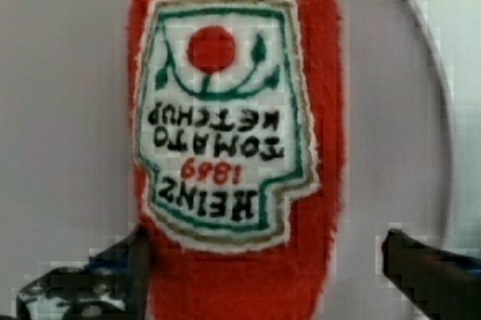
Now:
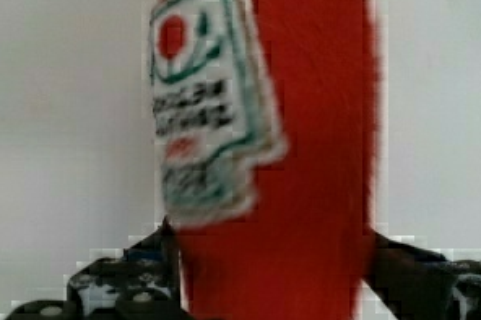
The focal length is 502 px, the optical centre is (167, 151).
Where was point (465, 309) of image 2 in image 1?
on the gripper
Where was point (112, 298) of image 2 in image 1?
on the gripper
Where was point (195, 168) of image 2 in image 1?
moved
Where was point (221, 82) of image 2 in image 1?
moved
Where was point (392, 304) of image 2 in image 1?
on the gripper
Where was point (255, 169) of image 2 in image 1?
moved
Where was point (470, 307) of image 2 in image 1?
on the gripper
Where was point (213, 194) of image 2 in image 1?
moved
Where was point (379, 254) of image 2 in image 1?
moved
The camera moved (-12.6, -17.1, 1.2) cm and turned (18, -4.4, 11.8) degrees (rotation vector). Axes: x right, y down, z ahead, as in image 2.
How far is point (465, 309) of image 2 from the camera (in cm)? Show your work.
Same point in image 1: it moves with the camera, so can't triangulate
Depth ≈ 11.4 cm
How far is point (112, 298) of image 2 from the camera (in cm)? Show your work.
Same point in image 1: it moves with the camera, so can't triangulate
Depth ≈ 10.9 cm
